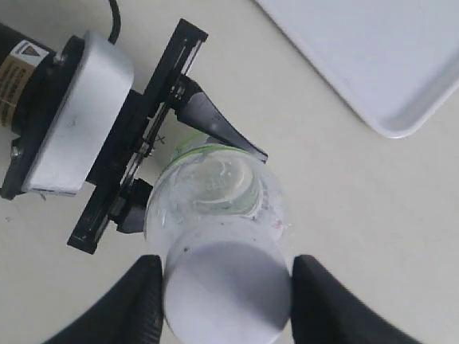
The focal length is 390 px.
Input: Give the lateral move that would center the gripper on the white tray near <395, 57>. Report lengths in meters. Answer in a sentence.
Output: The lateral shift required before the jaws line up with the white tray near <395, 57> is 0.159 meters right.
